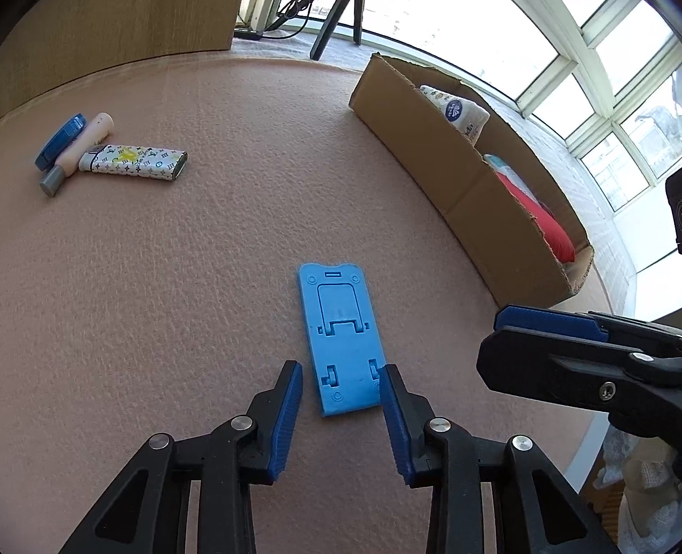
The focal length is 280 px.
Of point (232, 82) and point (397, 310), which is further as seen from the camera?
point (232, 82)

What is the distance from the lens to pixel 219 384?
0.363 feet

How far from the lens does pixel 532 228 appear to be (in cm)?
15.1

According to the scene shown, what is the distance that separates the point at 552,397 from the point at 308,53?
1.460ft

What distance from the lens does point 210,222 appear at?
144mm

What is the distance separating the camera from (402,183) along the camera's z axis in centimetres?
21.8

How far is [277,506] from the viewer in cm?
9.3

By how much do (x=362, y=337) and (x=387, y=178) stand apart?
0.443ft

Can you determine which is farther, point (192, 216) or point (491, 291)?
point (491, 291)

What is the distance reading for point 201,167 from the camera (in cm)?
15.7

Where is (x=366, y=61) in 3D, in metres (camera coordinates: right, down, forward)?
(0.041, -0.356, 0.364)

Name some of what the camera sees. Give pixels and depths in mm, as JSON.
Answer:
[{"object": "lighter", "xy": [133, 163], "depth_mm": 130}, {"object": "blue phone stand", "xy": [342, 345], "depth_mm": 133}, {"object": "pink table", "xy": [156, 304], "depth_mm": 114}]

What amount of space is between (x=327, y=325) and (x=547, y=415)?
21.0cm

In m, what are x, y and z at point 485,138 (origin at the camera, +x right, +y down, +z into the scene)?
(0.181, -0.178, 0.294)

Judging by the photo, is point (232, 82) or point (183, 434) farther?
point (232, 82)

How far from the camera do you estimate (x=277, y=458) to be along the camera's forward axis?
6.8 centimetres

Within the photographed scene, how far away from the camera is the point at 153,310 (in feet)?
0.369

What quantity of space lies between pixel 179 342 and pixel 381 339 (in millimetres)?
103
